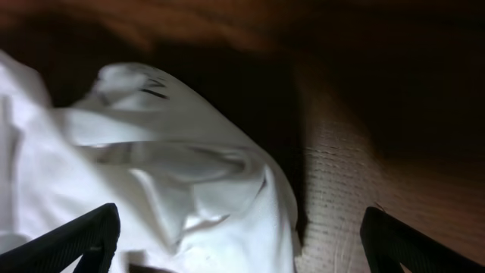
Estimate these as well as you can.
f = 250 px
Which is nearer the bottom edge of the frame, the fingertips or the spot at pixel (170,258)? The spot at pixel (170,258)
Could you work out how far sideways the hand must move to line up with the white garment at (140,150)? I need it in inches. Left by 2.0 inches
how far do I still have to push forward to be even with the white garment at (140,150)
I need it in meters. 0.037 meters
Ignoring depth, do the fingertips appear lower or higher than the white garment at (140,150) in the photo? Lower
